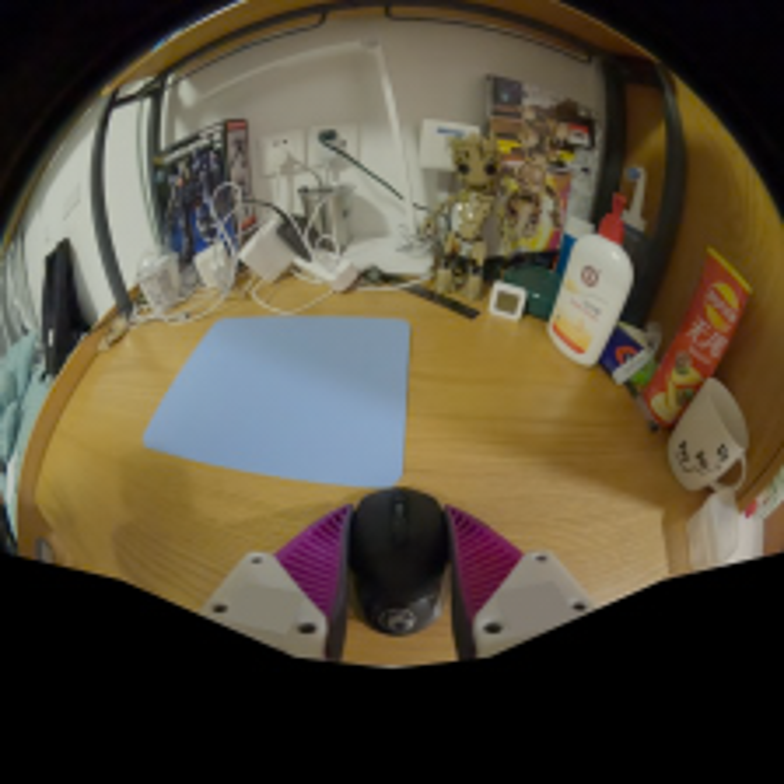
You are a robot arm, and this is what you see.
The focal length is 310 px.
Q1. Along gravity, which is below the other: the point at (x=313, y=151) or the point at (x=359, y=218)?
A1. The point at (x=359, y=218) is lower.

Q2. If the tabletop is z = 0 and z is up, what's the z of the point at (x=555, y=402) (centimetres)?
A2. Its height is 0.0cm.

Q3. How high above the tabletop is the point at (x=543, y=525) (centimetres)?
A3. Its height is 0.0cm.

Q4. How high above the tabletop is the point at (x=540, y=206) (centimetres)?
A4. Its height is 12.7cm.

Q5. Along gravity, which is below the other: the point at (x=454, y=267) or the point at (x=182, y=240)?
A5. It's the point at (x=454, y=267).

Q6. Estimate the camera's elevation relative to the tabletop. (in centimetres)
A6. It's 20.7cm up.

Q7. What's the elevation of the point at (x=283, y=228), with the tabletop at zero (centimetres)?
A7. Its height is 8.9cm.

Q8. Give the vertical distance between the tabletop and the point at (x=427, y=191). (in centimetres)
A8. Its height is 11.4cm.

